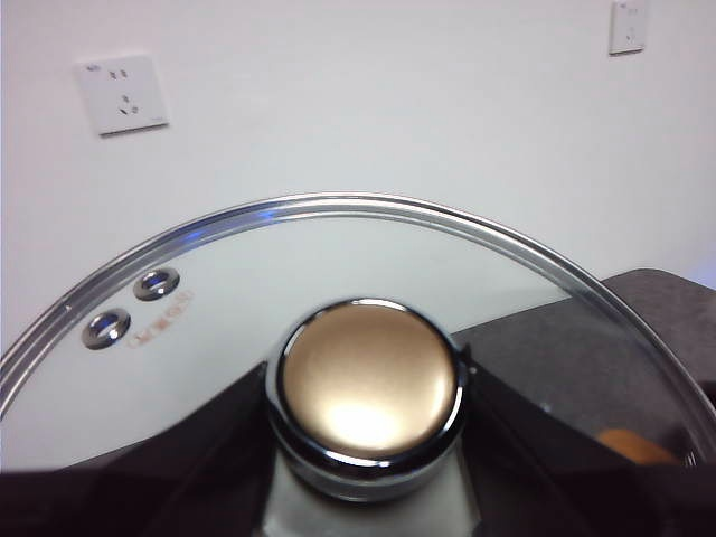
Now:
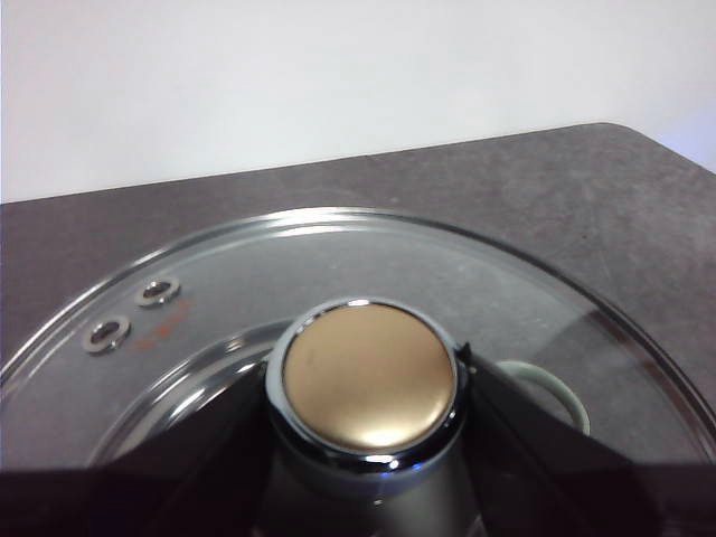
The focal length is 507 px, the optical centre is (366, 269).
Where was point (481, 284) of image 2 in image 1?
hidden
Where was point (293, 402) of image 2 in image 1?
moved
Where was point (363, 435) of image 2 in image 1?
moved
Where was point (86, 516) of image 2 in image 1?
on the gripper
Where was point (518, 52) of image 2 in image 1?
[545, 236]
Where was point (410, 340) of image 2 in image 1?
moved
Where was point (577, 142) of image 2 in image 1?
[615, 292]
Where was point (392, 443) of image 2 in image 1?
moved
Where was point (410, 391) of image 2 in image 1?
moved
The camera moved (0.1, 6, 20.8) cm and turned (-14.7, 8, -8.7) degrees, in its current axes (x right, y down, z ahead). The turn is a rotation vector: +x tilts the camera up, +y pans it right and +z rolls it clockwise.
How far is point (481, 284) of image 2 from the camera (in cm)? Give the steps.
Match in image 1: hidden, so can't triangulate
Depth ≈ 56.3 cm
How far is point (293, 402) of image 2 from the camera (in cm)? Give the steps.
Match in image 1: it moved, so can't triangulate
Depth ≈ 9.3 cm
